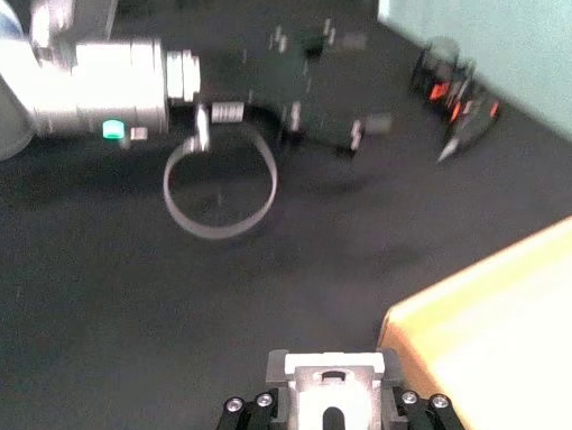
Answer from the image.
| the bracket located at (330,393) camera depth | 15.1 cm |
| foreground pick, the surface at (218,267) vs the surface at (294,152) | The surface at (218,267) |
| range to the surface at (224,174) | 40.0 cm |
